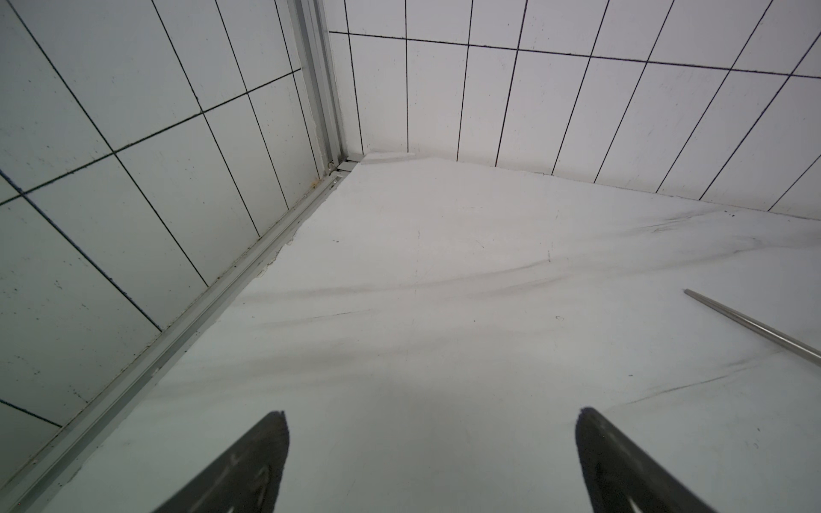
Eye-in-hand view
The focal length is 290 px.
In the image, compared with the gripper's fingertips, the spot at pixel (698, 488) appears lower.
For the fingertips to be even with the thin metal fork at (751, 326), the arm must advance 0.114 metres.
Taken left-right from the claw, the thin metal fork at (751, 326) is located 0.254 metres to the right.
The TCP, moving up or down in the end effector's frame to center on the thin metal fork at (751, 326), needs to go 0.057 metres down.
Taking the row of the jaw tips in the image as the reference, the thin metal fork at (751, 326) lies above it.
